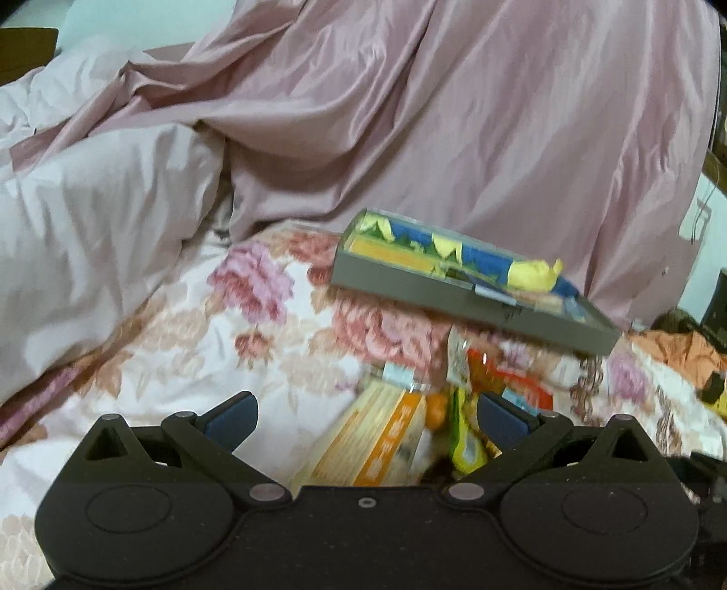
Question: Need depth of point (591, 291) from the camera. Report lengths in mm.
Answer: 672

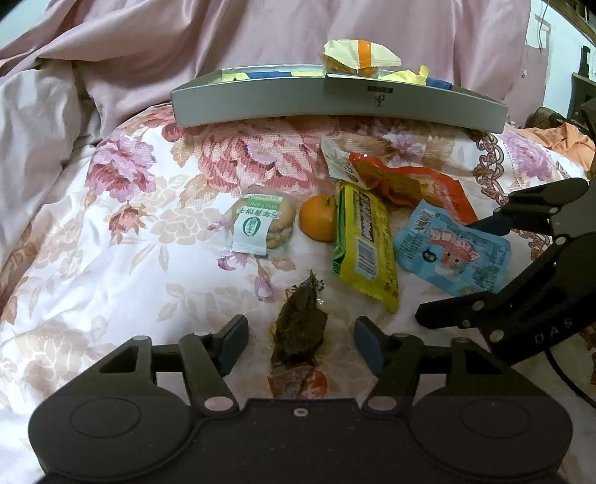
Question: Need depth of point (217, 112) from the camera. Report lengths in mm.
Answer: 209

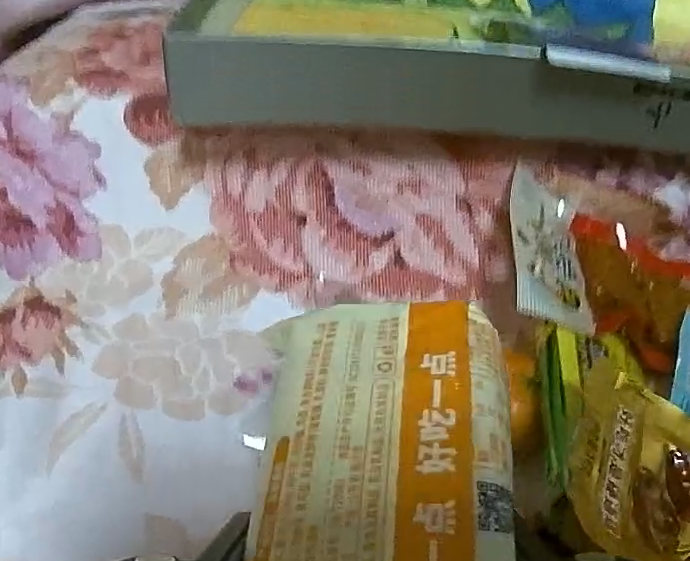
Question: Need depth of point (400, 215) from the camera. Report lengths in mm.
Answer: 305

